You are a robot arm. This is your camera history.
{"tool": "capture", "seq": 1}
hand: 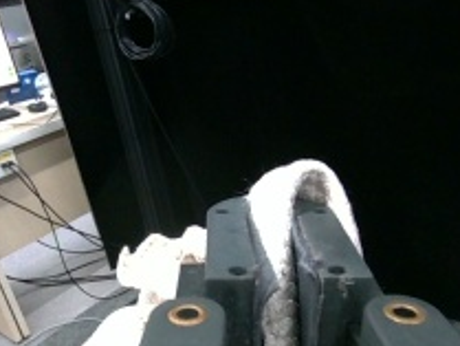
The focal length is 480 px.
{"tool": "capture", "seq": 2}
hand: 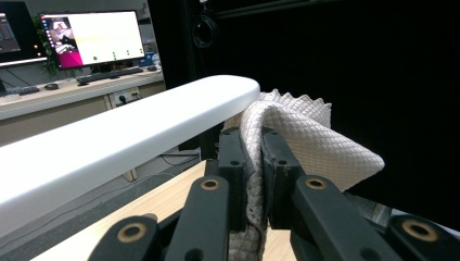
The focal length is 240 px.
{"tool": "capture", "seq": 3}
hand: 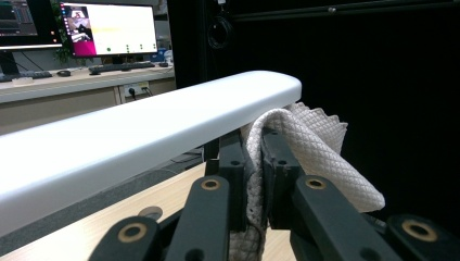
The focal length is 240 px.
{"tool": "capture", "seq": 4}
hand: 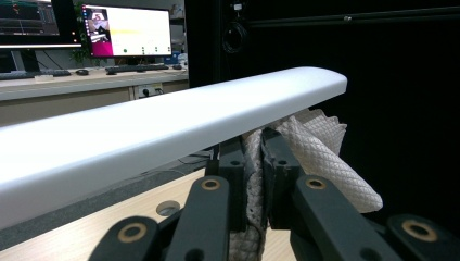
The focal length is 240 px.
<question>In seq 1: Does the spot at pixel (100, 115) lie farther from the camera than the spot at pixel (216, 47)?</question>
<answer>Yes</answer>
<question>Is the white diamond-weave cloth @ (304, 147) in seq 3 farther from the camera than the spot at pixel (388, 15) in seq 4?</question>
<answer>No</answer>
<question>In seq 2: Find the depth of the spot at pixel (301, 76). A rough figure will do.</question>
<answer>4 ft</answer>
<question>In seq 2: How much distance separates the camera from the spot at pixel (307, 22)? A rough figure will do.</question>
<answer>3 ft</answer>
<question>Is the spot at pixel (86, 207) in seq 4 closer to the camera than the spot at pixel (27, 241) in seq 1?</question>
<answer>Yes</answer>
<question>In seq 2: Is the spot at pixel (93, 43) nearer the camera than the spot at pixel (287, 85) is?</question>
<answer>No</answer>
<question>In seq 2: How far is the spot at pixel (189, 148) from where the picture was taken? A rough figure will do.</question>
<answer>6 ft</answer>
